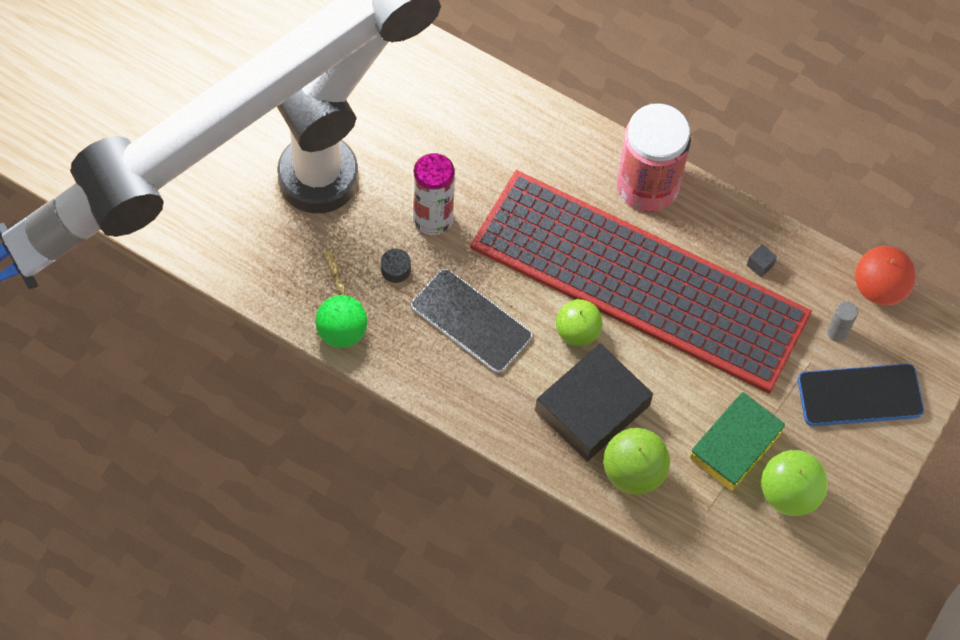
From this vantage point, how far off is the can at (x=433, y=194) (m)?

2.56 m

What's the distance to the surface at (x=945, y=22) from the camera position (m)?

3.94 m

Range to the cube at (x=761, y=260) (m)?

2.63 m

how far away is the phone at (x=471, y=321) from the camera in this shot
In m, please.

2.60 m

Check which of the surface at (x=93, y=247) and the surface at (x=854, y=416) is farther from the camera.

the surface at (x=93, y=247)

